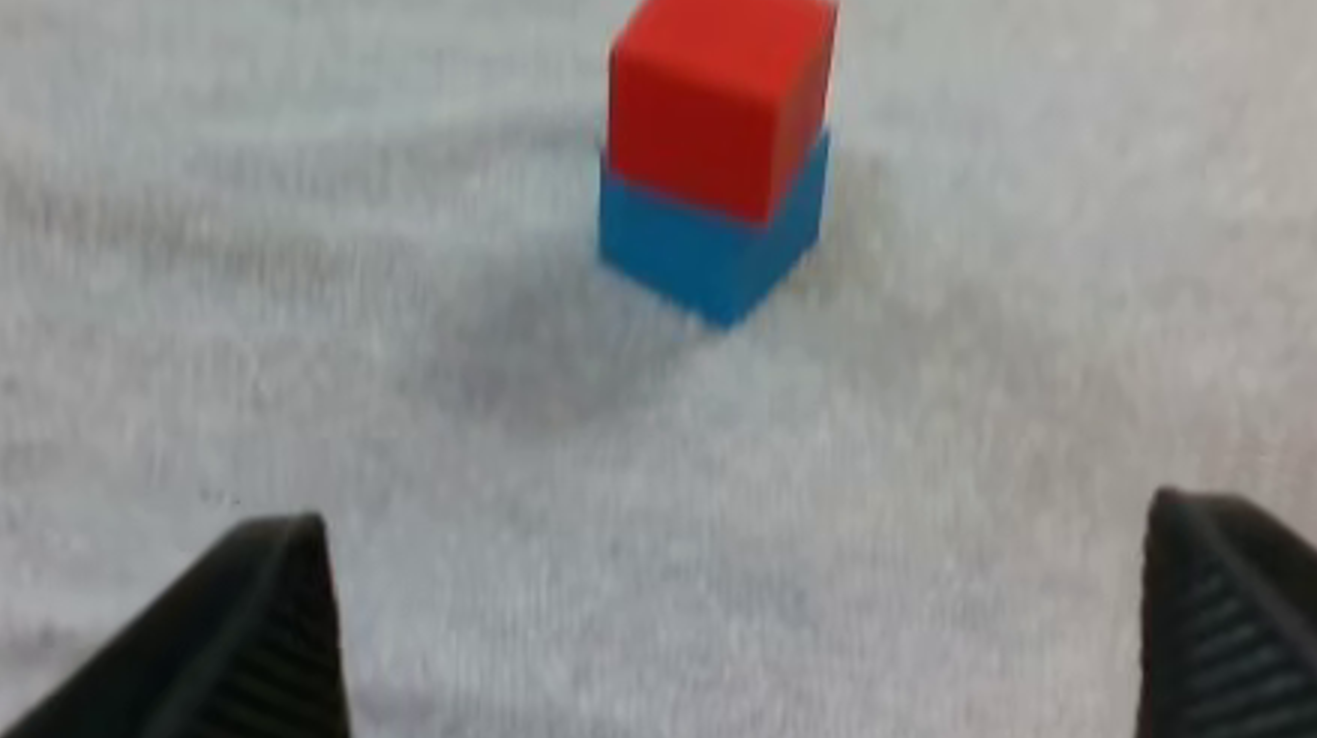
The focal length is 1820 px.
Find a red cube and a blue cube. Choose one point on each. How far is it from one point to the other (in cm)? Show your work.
Red cube: pixel (718, 82), depth ~ 39.1 cm
Blue cube: pixel (706, 238), depth ~ 42.6 cm
Offset across the image ~ 3.3 cm
Depth offset = 42.6 - 39.1 = 3.5 cm
Total distance = sqrt(offset across the image**2 + depth offset**2) = sqrt(3.3**2 + 3.5**2) = 4.8 cm
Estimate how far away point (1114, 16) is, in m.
0.529
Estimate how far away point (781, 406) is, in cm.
42.7
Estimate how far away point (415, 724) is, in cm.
36.8
